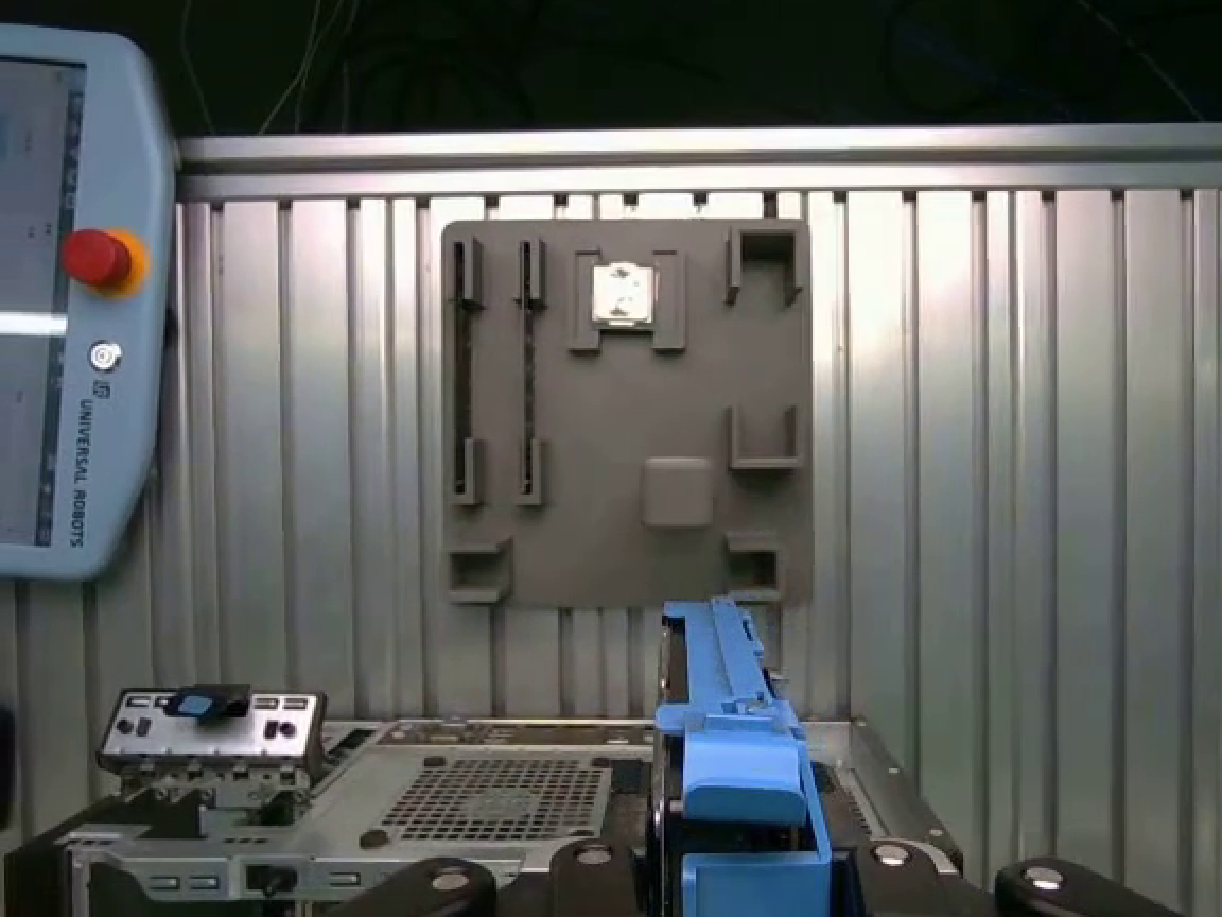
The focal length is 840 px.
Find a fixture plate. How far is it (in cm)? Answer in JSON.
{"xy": [626, 408], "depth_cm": 47.2}
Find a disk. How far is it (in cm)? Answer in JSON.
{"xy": [732, 769], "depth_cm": 12.1}
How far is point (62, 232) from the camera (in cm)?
44.8
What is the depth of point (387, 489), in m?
0.485
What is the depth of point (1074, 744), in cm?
48.4
